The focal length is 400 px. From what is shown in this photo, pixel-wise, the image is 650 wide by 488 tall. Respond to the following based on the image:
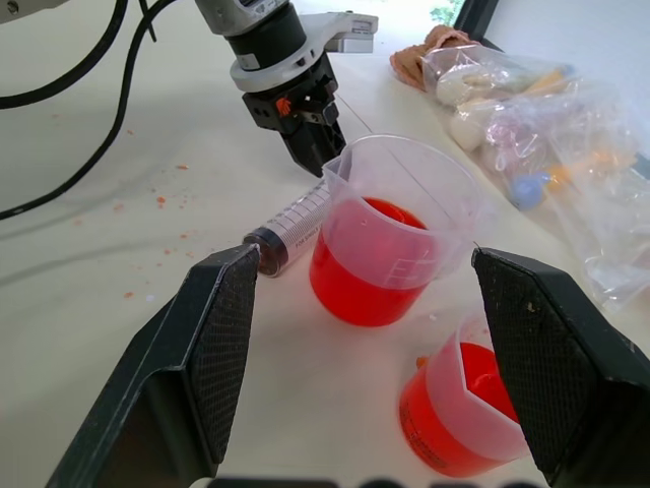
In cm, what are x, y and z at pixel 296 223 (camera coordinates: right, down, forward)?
(-1.8, -1.5, 29.7)

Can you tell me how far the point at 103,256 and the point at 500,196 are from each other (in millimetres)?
397

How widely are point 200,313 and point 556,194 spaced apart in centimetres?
45.5

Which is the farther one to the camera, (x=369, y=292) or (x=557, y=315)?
(x=369, y=292)

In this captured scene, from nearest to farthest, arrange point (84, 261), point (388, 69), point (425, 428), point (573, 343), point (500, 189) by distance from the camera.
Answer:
point (573, 343) → point (425, 428) → point (84, 261) → point (500, 189) → point (388, 69)

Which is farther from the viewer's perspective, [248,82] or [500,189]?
[500,189]

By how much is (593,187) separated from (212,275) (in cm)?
47.4

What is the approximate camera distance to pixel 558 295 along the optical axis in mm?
70

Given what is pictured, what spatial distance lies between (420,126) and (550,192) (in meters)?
0.18

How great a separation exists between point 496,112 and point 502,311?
46.3 cm

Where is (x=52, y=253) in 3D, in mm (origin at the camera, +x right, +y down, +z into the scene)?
(-180, 7, 269)

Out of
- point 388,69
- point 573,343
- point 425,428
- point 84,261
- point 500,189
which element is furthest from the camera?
point 388,69

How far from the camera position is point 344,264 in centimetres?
24.8

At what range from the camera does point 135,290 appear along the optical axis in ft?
0.87

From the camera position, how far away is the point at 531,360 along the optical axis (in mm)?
74

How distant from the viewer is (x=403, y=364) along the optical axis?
27.1 cm

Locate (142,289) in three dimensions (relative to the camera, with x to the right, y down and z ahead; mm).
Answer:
(-118, 30, 267)

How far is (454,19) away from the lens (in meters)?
0.83

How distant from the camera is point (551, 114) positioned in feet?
1.61

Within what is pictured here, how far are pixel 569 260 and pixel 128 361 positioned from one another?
44.6 centimetres

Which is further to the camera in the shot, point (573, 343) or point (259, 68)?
point (259, 68)

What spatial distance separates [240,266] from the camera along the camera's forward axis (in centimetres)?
8.5

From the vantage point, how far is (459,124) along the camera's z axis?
0.48 meters
